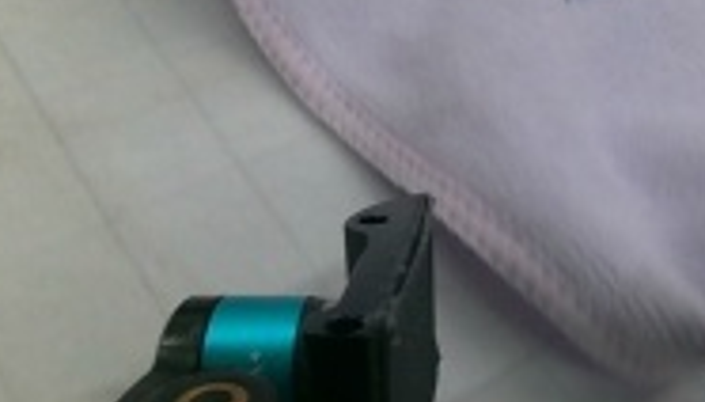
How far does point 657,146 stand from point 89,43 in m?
0.092

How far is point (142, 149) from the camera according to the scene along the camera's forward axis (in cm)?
13.0

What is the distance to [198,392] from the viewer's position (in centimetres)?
7.3

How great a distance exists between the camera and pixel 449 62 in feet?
0.406

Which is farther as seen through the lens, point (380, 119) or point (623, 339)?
point (380, 119)

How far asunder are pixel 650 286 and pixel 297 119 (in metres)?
0.057

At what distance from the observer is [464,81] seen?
0.393 feet

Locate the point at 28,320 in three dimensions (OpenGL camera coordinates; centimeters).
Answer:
(-4.0, -1.5, -11.4)

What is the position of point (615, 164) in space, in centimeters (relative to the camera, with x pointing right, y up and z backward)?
(4.0, 0.6, -12.0)

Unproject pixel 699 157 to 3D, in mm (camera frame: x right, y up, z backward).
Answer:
(56, 7, -126)

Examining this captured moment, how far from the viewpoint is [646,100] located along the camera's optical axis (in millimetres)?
136

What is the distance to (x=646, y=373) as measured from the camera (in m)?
0.099

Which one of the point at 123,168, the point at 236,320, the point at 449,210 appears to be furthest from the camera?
the point at 123,168

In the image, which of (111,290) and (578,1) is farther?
(578,1)

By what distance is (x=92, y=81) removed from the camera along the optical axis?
0.448 ft

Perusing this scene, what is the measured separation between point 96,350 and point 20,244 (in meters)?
0.019

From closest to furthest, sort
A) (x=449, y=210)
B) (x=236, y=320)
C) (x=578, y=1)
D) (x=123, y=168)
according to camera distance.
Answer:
1. (x=236, y=320)
2. (x=449, y=210)
3. (x=123, y=168)
4. (x=578, y=1)

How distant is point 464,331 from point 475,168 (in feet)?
0.078

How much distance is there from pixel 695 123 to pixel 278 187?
70 millimetres

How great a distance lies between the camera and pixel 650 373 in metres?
0.099

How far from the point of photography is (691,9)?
15.8 centimetres

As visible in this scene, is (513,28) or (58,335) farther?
(513,28)
